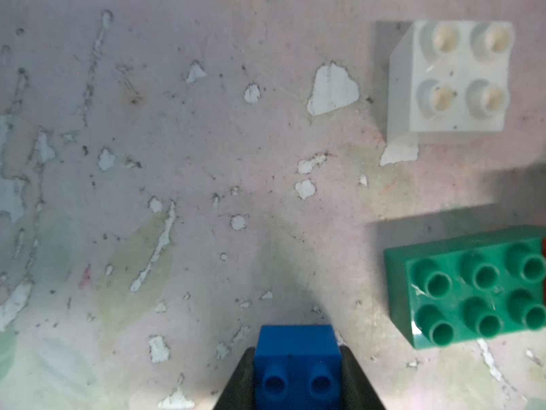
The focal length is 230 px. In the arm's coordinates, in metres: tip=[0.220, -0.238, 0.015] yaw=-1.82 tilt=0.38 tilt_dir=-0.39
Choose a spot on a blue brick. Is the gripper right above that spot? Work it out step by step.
Blue brick: pixel (296, 353)
Where the gripper would land: (298, 350)
Offset right in the image ~ -0.001 m
Offset up in the image ~ 0.010 m
Image right, in the arm's axes = (cos(yaw), sin(yaw)) = (cos(-1.82), sin(-1.82)) = (-0.247, -0.969)
Image up, in the arm's axes = (-sin(yaw), cos(yaw)) = (0.969, -0.247)
Move = offset right * image right + offset up * image up = -0.001 * (-0.247, -0.969) + 0.010 * (0.969, -0.247) = (0.010, -0.002) m
New position = tip + move = (0.220, -0.238) + (0.010, -0.002) = (0.230, -0.240) m
Distance to move = sqrt(0.010**2 + (-0.002)**2) = 0.010 m
Lined up (within 0.02 m)? 0.010 < 0.02, so yes
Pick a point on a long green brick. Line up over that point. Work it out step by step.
Long green brick: pixel (465, 285)
Where the gripper would land: (298, 350)
Offset right in the image ~ 0.057 m
Offset up in the image ~ 0.030 m
Image right, in the arm's axes = (cos(yaw), sin(yaw)) = (cos(-1.82), sin(-1.82)) = (-0.247, -0.969)
Image up, in the arm's axes = (-sin(yaw), cos(yaw)) = (0.969, -0.247)
Move = offset right * image right + offset up * image up = 0.057 * (-0.247, -0.969) + 0.030 * (0.969, -0.247) = (0.015, -0.063) m
New position = tip + move = (0.220, -0.238) + (0.015, -0.063) = (0.235, -0.301) m
Distance to move = sqrt(0.015**2 + (-0.063)**2) = 0.065 m
Already lined up (within 0.02 m)? 0.065 >= 0.02, so no
